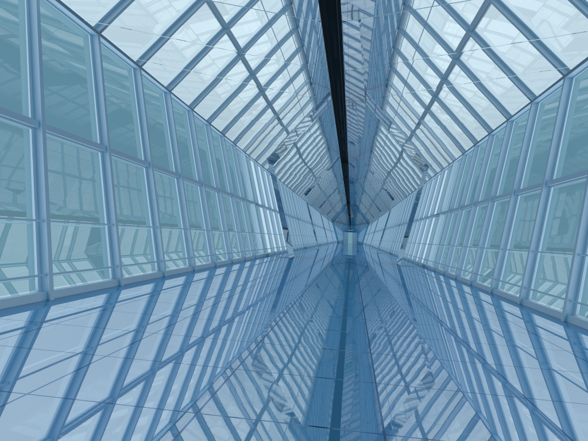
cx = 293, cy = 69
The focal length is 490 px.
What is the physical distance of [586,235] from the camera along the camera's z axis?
7.45m

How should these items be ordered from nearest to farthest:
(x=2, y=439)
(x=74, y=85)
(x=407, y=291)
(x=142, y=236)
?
(x=2, y=439)
(x=407, y=291)
(x=142, y=236)
(x=74, y=85)

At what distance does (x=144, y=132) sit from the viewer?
35.8 ft

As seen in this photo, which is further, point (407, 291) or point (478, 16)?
point (407, 291)

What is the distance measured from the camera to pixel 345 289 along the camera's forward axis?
31.7 feet

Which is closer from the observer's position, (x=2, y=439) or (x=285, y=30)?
(x=2, y=439)

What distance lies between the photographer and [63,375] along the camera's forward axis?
316cm

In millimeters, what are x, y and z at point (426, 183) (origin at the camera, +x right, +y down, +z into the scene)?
(5968, 5139, 21826)

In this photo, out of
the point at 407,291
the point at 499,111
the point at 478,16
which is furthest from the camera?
the point at 499,111

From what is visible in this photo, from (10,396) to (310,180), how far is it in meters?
25.2

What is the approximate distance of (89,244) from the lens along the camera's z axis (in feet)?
102

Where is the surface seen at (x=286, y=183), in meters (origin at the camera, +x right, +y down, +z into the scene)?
(-0.51, 8.12, 34.49)

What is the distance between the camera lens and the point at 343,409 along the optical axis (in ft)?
9.39

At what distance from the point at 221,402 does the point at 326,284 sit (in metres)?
8.05

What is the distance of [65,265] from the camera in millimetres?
32114

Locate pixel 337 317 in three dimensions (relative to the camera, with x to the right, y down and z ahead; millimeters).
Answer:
(552, 3159, 6187)

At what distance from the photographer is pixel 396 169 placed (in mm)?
21343

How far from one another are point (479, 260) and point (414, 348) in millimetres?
9417

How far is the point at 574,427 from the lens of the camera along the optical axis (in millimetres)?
2813

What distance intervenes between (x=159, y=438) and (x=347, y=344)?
2.73 m

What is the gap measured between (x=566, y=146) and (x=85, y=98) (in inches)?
1346

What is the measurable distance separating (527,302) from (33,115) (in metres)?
8.84
